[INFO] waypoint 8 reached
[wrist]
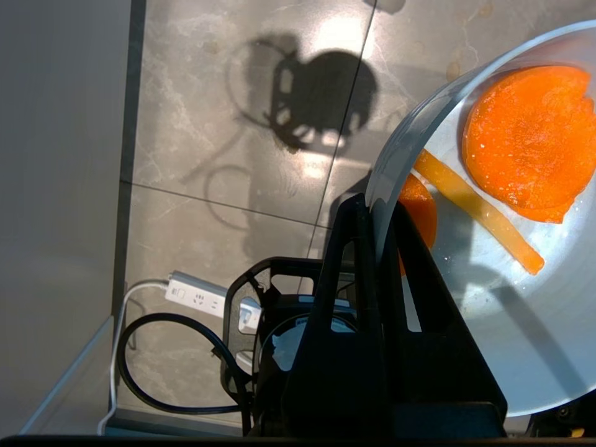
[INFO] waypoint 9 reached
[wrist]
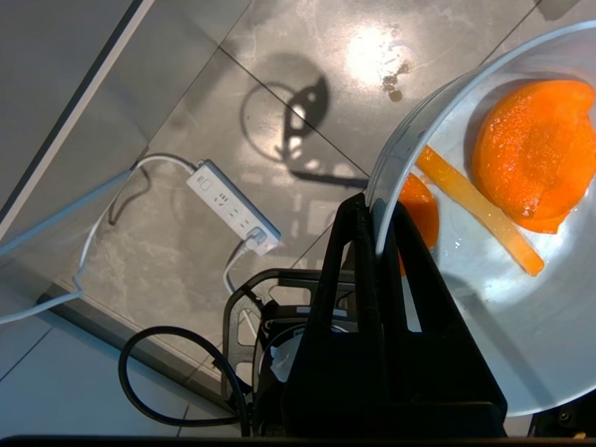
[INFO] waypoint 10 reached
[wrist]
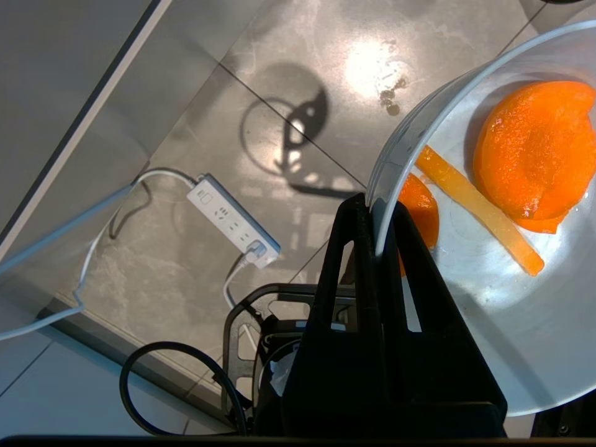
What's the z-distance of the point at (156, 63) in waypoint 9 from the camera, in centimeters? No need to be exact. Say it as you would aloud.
forty-five centimetres
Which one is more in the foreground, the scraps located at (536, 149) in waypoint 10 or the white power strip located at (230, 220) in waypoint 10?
the scraps
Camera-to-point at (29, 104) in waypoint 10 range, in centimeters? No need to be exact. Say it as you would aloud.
twenty-seven centimetres
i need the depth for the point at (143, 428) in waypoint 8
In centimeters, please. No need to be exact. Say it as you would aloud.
one hundred nine centimetres
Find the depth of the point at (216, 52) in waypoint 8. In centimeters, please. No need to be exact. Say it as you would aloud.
seventy-three centimetres
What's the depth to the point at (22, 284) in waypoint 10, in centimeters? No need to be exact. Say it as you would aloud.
fifty-four centimetres
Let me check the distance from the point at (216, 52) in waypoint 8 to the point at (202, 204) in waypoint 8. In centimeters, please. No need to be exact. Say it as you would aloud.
twenty-nine centimetres
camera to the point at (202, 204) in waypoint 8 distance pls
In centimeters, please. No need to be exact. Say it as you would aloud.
eighty-four centimetres
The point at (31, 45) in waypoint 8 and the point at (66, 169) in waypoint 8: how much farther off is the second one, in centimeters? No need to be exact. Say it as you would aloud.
twelve centimetres
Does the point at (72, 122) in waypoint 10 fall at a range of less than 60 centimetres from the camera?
yep
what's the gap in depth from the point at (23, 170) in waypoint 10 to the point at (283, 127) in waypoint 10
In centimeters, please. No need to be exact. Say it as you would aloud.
forty-five centimetres
